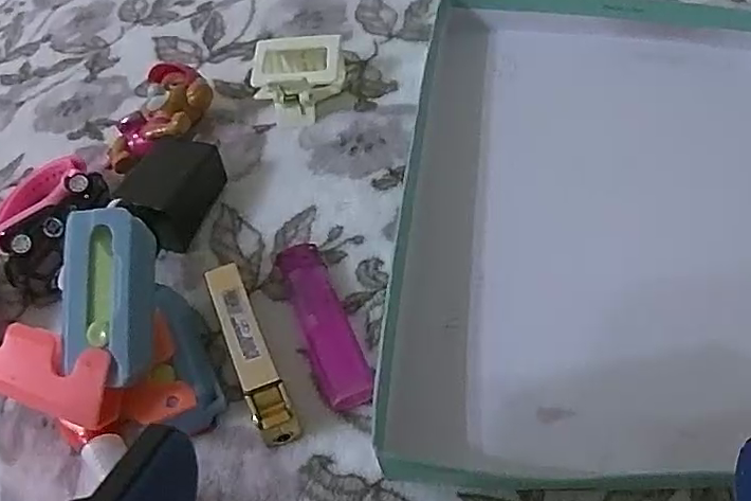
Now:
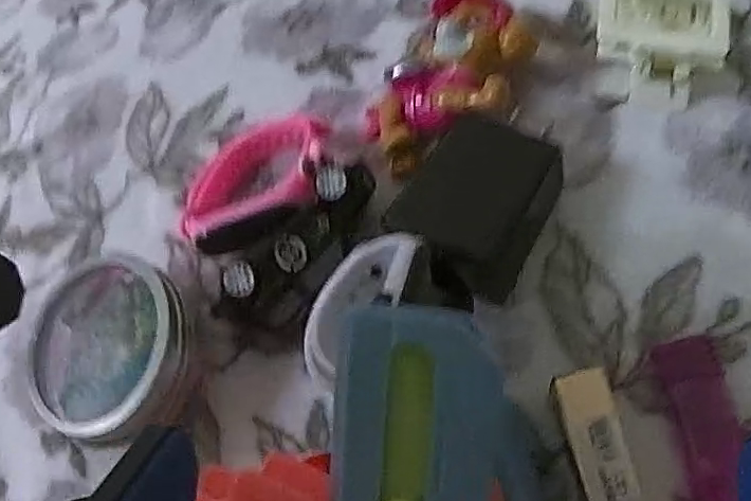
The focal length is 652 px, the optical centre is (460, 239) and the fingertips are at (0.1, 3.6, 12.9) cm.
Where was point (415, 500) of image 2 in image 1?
[104, 323]
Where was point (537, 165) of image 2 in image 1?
[201, 156]
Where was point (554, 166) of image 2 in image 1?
[214, 158]
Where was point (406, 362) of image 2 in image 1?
[99, 238]
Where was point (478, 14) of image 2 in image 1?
[175, 79]
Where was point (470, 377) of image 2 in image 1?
[136, 244]
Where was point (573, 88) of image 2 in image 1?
[241, 123]
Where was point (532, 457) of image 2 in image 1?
[201, 335]
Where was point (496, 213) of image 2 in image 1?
[170, 182]
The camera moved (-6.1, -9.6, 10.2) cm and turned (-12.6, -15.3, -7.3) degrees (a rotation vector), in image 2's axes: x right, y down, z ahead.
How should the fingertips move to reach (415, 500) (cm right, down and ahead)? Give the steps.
Match in image 1: (104, 323)
Lens distortion: large, but it mostly cancels out here
Without the rotation = (104, 323) rotated by (12.6, 15.3, 7.3) degrees = (307, 146)
Parallax in y = 146 − 500 = -354 px
Pixels from centre = 146 − 239 = -93 px
Depth = (focal length × move down − pixels from centre × move ahead) ÷ parallax = (652 × (-9.6) − (-93) × 10.2) ÷ (-354) = (-6259.2 − (-948.6)) ÷ (-354) = -5310.6 ÷ (-354) = 15.0 cm
Right of the camera ≈ -1.1 cm
Down from the camera ≈ 6.4 cm
Offset = (right, down, depth) − fingertips = (-1.1, 6.4, 15.0) − (0.1, 3.6, 12.9) = (-1.2, 2.8, 2.1) cm
Is that point where the fingertips would close? no
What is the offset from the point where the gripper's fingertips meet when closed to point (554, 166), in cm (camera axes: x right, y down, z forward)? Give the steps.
Match in image 1: (214, 158)
Lens distortion: small
Without the rotation = (214, 158) rotated by (12.6, 15.3, 7.3) degrees = (412, -5)
Parallax in y = -5 − 166 = -171 px
Pixels from centre = -5 − 239 = -244 px
Depth = (focal length × move down − pixels from centre × move ahead) ÷ parallax = (652 × (-9.6) − (-244) × 10.2) ÷ (-171) = (-6259.2 − (-2488.8)) ÷ (-171) = -3770.4 ÷ (-171) = 22.0 cm
Right of the camera = (x − centre x) × depth ÷ focal length = (554 − 460) × 22.0 ÷ 652 = 3.2 cm
Down from the camera = (y − centre y) × depth ÷ focal length = (166 − 239) × 22.0 ÷ 652 = -2.5 cm
Offset = (right, down, depth) − fingertips = (3.2, -2.5, 22.0) − (0.1, 3.6, 12.9) = (3.1, -6.1, 9.1) cm
Is that point where the fingertips would close? no
